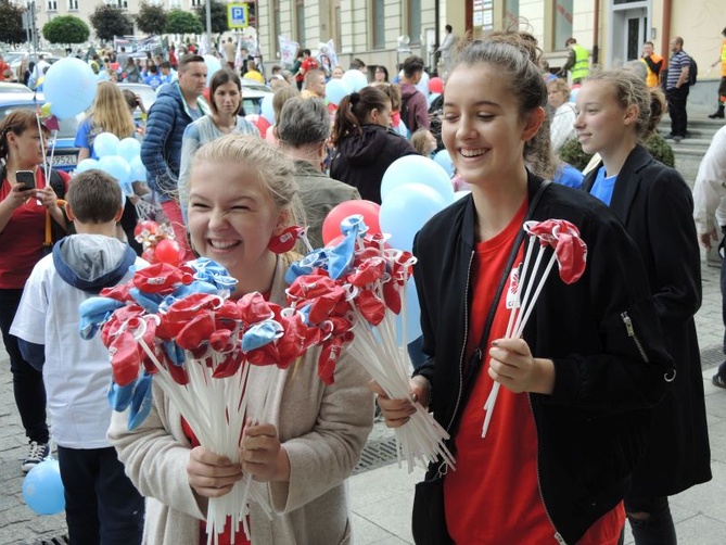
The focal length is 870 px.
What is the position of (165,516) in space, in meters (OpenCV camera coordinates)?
(-0.48, 0.59, 2.11)

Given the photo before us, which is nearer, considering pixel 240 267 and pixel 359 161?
pixel 240 267

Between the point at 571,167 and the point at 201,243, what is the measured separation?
318cm

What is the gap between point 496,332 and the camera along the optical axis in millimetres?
2072

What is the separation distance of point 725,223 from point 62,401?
14.3ft

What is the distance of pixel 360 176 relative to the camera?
19.3ft

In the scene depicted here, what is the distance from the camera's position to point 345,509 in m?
2.23

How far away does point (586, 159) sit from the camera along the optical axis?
513cm

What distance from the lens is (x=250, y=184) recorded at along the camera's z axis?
6.89 ft

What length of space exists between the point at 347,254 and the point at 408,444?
552 millimetres

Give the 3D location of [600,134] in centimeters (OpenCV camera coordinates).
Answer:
(89, -52, 323)

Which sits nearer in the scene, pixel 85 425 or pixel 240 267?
pixel 240 267

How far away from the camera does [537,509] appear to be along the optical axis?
209 centimetres

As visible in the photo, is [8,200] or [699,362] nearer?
[699,362]

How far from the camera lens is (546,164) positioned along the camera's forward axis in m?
2.59

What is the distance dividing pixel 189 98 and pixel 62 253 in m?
3.49

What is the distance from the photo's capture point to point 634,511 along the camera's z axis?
302 centimetres

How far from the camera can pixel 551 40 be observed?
23.2m

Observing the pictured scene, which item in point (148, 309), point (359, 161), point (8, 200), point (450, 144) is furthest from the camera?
point (359, 161)

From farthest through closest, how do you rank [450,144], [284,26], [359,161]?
1. [284,26]
2. [359,161]
3. [450,144]

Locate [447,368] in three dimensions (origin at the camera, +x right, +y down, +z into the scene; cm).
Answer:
(21, 24, 216)

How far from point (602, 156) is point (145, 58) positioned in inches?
1311

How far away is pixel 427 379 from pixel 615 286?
0.55m
